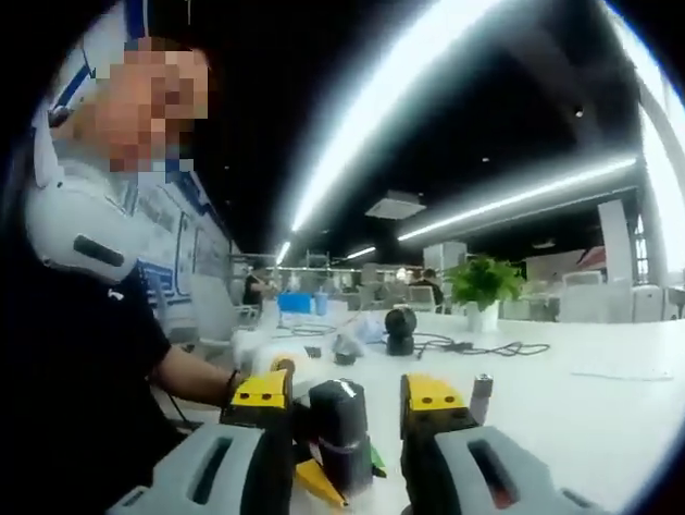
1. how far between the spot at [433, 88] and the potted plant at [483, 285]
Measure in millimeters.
It comes to 1954 millimeters.
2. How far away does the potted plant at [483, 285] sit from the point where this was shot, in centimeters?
I'd estimate 73.4 centimeters.
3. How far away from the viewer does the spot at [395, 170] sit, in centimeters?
Maybe 316.2 centimeters.
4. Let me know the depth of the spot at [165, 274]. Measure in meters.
Somewhere near 1.907 meters.
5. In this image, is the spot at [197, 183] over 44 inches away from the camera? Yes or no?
yes
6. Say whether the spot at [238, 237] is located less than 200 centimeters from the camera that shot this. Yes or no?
no
